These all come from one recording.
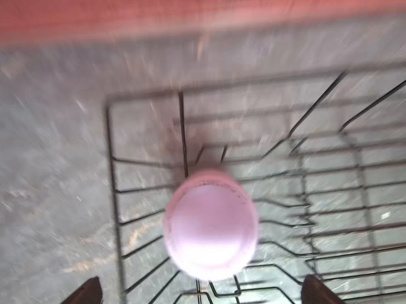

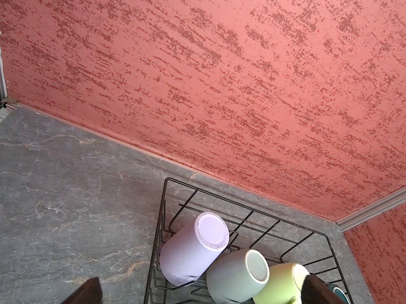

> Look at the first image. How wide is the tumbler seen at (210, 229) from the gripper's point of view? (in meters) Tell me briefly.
Something like 0.062m.
